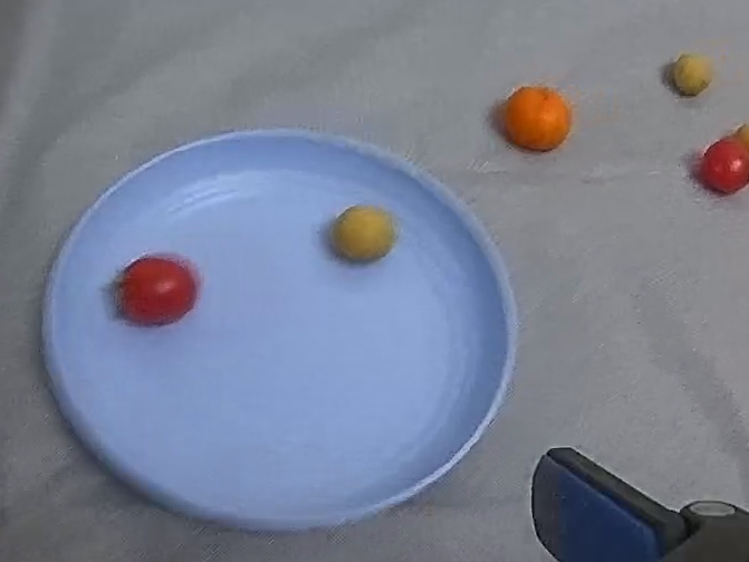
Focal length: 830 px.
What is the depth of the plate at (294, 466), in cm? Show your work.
Real size ≈ 19.8 cm
Opposite edges: (42, 330), (514, 330)
Size in the image = 514 - 42 = 472 px
Depth = focal length · real size / size in the image = 830 · 19.8 / 472 = 34.8 cm
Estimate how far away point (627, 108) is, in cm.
46.2
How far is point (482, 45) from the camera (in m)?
0.49
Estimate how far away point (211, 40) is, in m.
0.49
